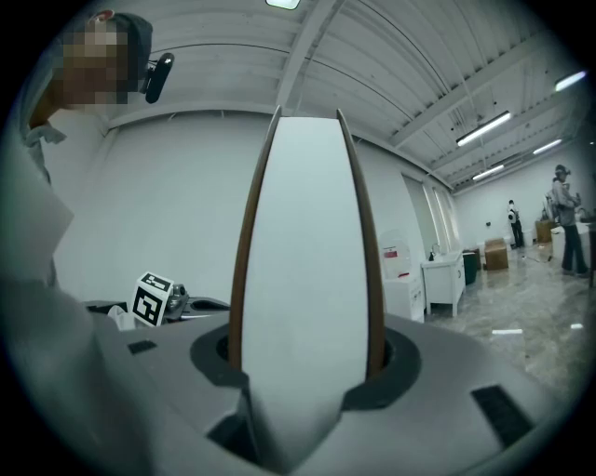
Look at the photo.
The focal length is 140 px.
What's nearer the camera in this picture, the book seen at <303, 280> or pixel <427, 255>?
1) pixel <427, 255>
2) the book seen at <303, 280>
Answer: 2
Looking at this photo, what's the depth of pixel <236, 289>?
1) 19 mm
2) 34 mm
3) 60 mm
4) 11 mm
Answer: 3
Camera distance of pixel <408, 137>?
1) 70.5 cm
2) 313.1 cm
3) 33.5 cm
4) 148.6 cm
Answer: 4
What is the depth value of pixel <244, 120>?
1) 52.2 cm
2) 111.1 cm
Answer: 2
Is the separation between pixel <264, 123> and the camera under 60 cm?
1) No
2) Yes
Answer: 1
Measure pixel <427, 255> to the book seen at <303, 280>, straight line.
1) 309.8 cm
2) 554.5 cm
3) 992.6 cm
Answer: 1
